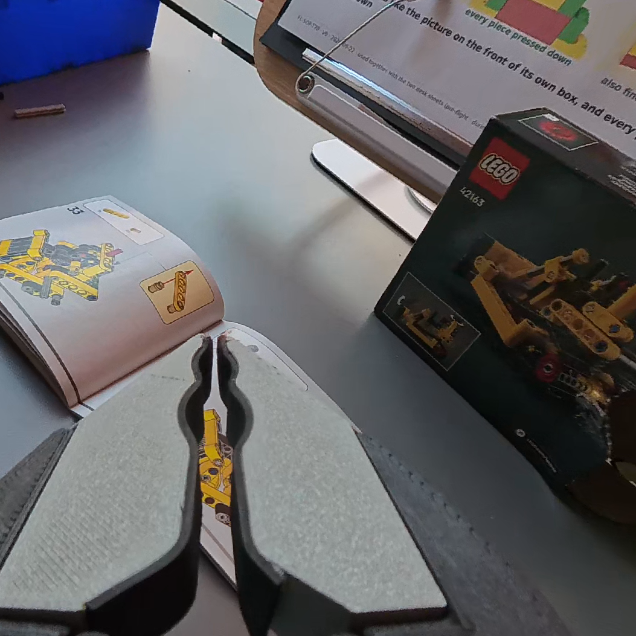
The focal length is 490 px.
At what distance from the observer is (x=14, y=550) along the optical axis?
59 millimetres

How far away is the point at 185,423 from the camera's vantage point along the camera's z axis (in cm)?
9.3

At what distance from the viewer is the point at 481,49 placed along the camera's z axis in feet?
1.11

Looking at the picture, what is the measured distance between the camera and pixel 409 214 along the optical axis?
430 mm

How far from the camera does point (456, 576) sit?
0.07 meters

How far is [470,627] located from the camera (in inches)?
2.48

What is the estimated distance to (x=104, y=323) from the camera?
21.0cm
